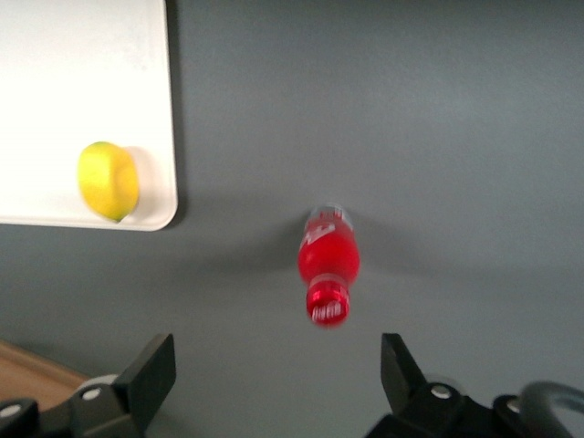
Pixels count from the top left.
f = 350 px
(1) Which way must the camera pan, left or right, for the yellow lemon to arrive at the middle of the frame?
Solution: left
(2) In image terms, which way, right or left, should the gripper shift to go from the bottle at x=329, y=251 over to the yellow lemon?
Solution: left
